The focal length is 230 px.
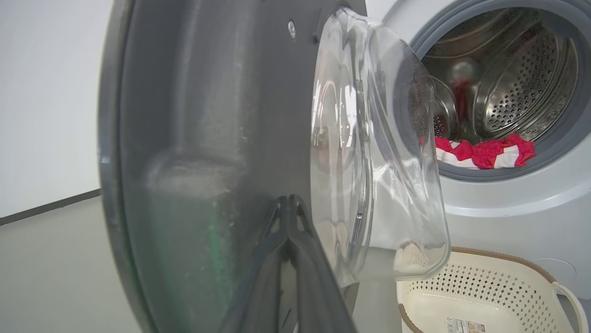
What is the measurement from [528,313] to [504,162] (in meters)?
0.31

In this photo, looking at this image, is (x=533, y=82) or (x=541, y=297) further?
(x=533, y=82)

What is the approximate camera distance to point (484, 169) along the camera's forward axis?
0.42 m

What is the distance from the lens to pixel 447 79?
2.106 feet

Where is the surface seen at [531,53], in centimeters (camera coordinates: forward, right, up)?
(52.8, 59.4, 27.2)

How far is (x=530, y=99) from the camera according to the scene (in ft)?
1.88

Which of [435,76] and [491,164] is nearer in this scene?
[491,164]

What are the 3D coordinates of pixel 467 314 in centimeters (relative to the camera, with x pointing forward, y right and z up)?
(46.3, 36.8, -32.4)

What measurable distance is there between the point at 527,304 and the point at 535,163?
0.28m

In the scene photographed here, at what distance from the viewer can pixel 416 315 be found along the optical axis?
18.92 inches

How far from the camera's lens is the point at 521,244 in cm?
42.6

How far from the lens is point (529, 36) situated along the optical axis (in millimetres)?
512

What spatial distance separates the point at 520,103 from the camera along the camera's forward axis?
58.6 cm

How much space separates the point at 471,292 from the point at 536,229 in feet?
0.63

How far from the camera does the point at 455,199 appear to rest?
18.23 inches

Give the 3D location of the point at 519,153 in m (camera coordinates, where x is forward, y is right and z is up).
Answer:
(0.385, 0.400, 0.015)

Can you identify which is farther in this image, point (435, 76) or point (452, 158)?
point (435, 76)

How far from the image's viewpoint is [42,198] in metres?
0.91

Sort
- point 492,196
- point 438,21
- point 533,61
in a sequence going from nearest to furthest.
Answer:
point 438,21
point 492,196
point 533,61

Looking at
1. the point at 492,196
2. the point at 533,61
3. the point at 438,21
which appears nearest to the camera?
the point at 438,21

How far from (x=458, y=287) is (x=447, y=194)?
224mm

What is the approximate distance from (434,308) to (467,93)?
57.5cm

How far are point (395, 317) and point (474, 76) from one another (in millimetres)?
651
